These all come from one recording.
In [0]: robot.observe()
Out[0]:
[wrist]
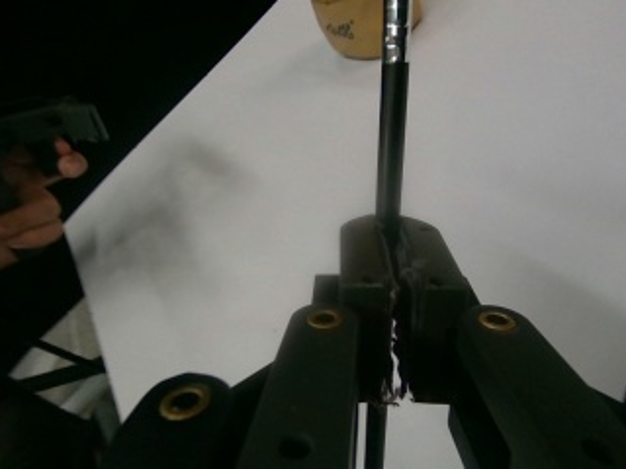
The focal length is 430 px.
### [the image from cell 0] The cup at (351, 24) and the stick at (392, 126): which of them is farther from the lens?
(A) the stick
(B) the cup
B

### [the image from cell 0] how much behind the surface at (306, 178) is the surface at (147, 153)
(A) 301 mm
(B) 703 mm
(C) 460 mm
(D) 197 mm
D

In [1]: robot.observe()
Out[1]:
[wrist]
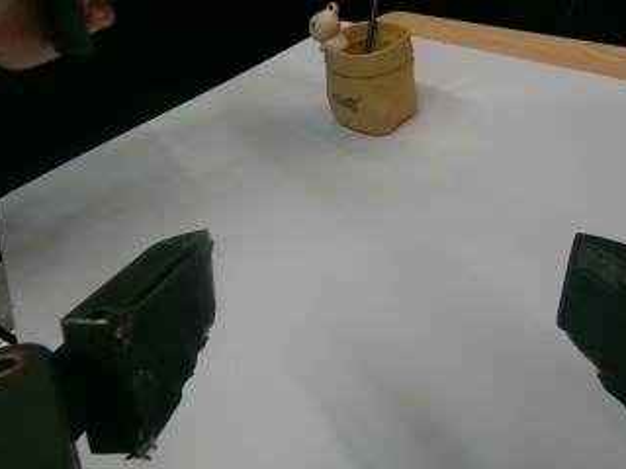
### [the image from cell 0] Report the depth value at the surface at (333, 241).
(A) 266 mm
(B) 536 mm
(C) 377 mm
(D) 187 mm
A

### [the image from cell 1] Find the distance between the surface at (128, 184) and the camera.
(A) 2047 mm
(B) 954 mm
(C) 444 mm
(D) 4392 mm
C

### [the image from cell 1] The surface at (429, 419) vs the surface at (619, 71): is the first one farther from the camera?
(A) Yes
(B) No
B

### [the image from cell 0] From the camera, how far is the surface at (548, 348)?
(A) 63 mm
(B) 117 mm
A

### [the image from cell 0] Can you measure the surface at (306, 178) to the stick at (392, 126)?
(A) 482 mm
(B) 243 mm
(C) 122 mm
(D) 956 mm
B

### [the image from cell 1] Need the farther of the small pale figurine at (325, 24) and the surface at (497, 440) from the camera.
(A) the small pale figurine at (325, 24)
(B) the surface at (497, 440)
A

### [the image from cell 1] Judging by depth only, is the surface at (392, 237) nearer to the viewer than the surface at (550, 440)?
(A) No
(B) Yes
A

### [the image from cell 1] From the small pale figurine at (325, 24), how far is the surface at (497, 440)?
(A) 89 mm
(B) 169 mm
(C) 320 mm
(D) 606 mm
C

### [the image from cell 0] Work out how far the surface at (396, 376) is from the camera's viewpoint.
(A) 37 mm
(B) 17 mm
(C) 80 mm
C

